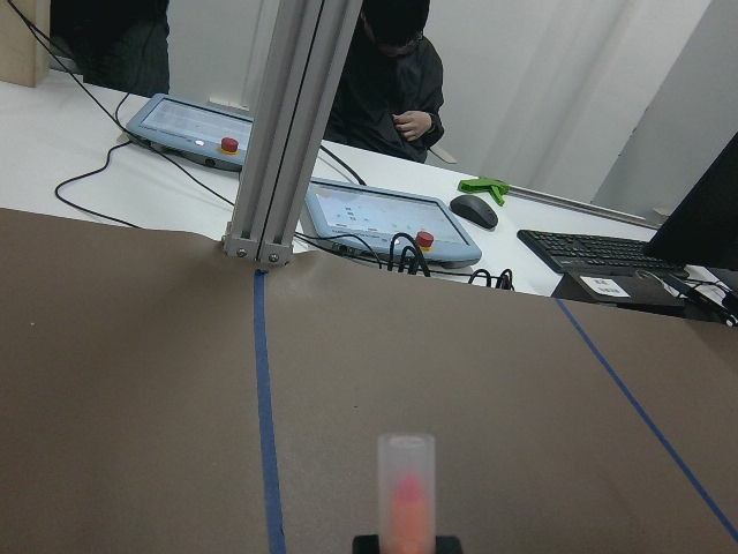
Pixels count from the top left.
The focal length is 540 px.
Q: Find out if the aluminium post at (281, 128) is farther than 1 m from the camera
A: Nope.
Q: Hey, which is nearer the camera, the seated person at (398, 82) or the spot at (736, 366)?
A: The spot at (736, 366).
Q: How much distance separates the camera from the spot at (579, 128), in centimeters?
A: 230.7 cm.
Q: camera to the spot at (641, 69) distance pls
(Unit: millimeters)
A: 2051 mm.
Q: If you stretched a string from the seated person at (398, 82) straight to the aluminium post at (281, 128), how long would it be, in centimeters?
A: 131.9 cm.
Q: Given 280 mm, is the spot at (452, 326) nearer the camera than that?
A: Nope.
